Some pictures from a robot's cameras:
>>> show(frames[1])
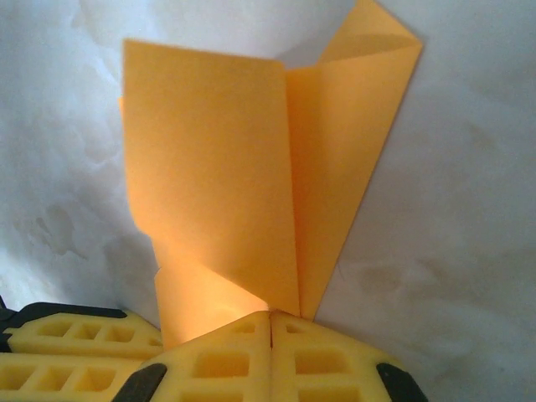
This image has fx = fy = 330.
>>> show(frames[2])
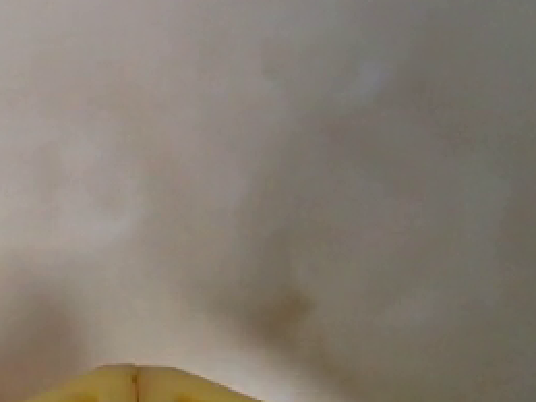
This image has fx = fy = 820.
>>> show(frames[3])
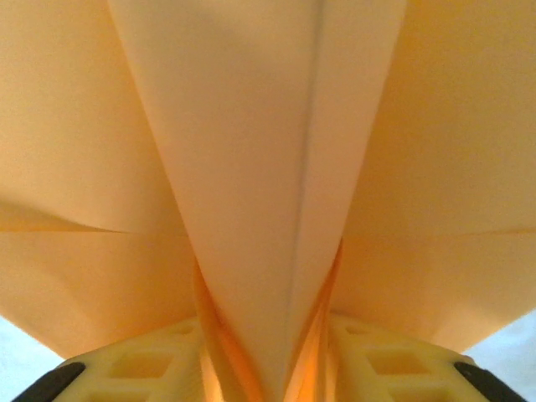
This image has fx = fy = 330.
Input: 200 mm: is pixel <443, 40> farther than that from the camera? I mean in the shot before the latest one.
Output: No
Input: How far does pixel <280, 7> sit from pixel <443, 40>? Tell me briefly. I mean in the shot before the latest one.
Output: 19 mm or so.
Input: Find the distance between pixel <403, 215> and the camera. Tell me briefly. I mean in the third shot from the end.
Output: Estimated at 64 mm.
